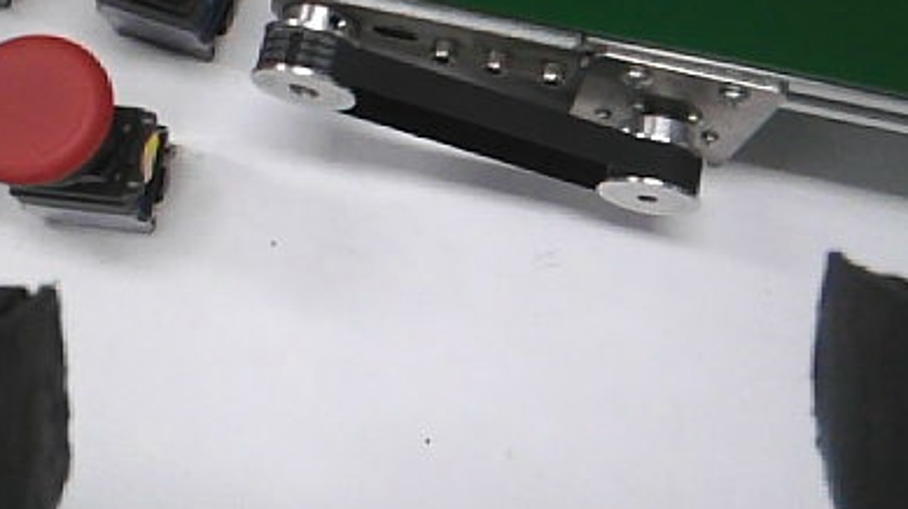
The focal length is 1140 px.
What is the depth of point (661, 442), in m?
0.320
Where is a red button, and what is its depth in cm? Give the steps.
Location: (33, 106)
Edge pixels: (32, 36), (32, 183)
Size in the image = 183 - 36 = 147 px
Actual size: about 3.7 cm
Depth = focal length * actual size / size in the image = 1140 * 3.7 / 147 = 28.7 cm
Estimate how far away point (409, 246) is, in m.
0.339
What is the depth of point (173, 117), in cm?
35.2
